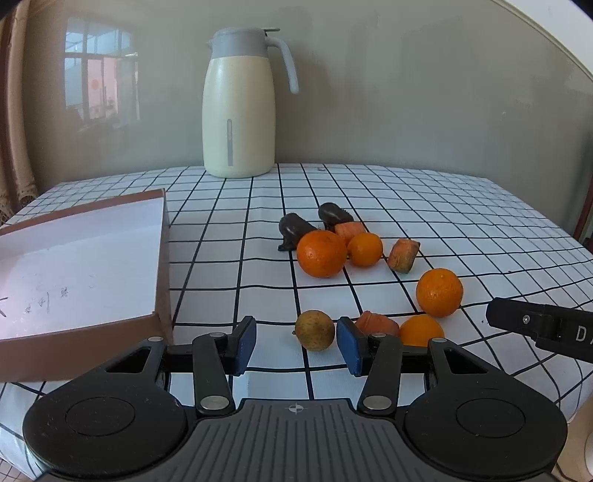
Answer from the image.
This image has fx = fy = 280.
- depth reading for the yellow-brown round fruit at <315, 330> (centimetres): 16.0
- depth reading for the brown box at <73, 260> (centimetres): 23.3
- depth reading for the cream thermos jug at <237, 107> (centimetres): 39.1
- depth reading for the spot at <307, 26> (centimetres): 41.5
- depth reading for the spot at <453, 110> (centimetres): 52.5
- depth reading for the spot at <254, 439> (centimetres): 4.9
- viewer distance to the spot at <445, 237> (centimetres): 31.5
